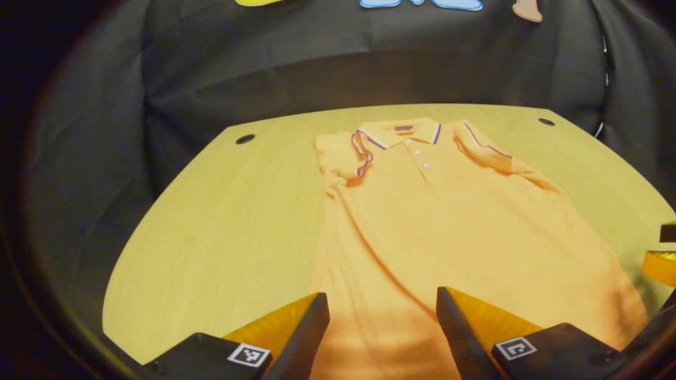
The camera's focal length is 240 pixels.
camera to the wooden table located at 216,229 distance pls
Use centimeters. 31.6 cm.
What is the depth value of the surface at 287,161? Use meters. 0.450 m.
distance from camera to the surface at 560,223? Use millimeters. 197 mm.
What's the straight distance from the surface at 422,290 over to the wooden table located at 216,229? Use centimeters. 29.4 cm.
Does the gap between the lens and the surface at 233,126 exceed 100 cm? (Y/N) N.
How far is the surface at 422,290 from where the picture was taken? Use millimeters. 187 mm.
